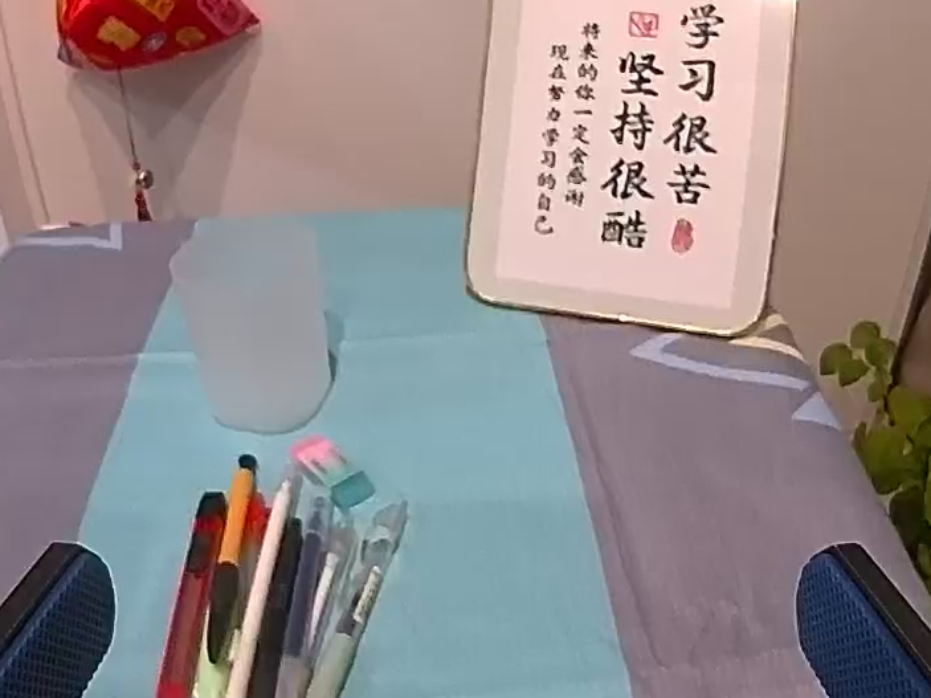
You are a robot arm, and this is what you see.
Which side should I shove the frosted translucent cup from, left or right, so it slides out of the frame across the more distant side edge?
left
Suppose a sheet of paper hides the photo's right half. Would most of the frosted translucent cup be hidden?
no
